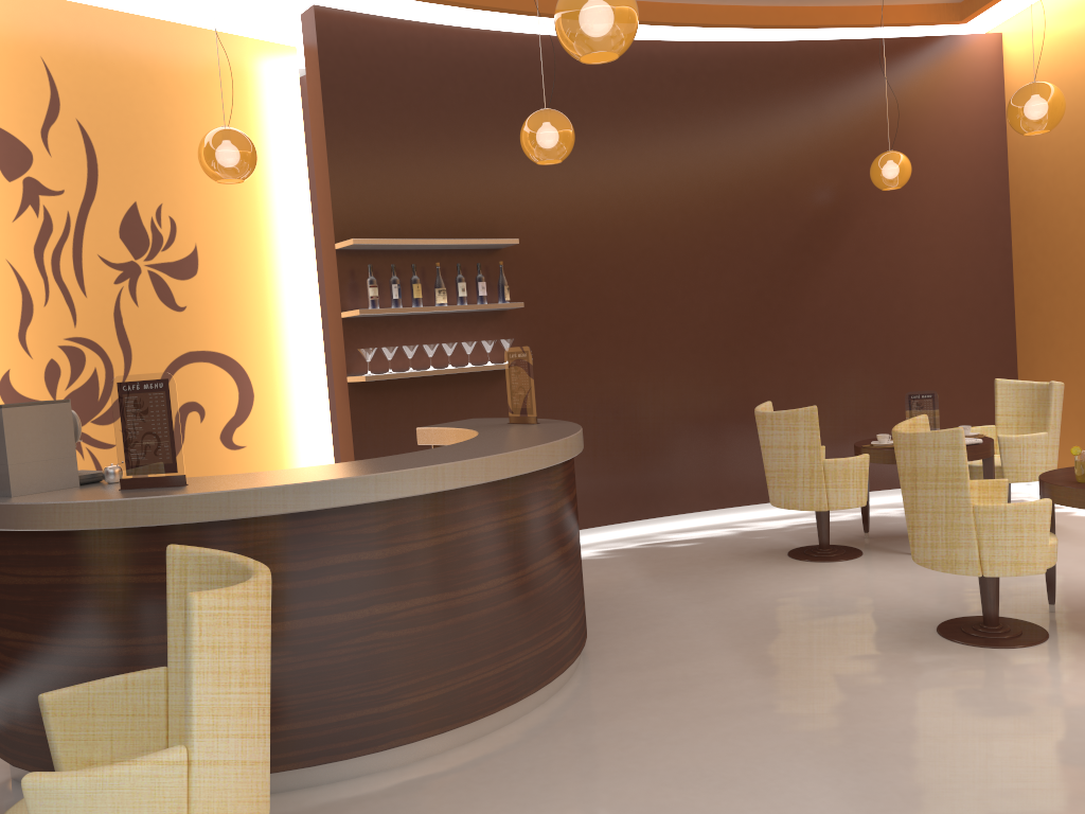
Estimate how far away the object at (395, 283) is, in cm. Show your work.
Opposite edges: (393, 264), (395, 308)
Actual size ≈ 29.0 cm
Apparent size = √((395 − 393)² + (308 − 264)²) = 44 px
Focal length ≈ 940 px
Distance from the camera = focal length × actual size / apparent size = 940 × 29.0 / 44 = 619.5 cm
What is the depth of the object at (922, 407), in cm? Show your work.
Opposite edges: (930, 392), (930, 429)
Actual size ≈ 25.5 cm
Apparent size = 429 − 392 = 37 px
Distance from the camera = focal length × actual size / apparent size = 940 × 25.5 / 37 = 647.8 cm
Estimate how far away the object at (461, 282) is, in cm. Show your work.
Opposite edges: (459, 263), (461, 305)
Actual size ≈ 29.4 cm
Apparent size = √((461 − 459)² + (305 − 263)²) = 42 px
Distance from the camera = focal length × actual size / apparent size = 940 × 29.4 / 42 = 658.0 cm
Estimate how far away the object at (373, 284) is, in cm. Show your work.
Opposite edges: (370, 264), (374, 309)
Actual size ≈ 29.5 cm
Apparent size = √((374 − 370)² + (309 − 264)²) = 45 px
Distance from the camera = focal length × actual size / apparent size = 940 × 29.5 / 45 = 616.2 cm
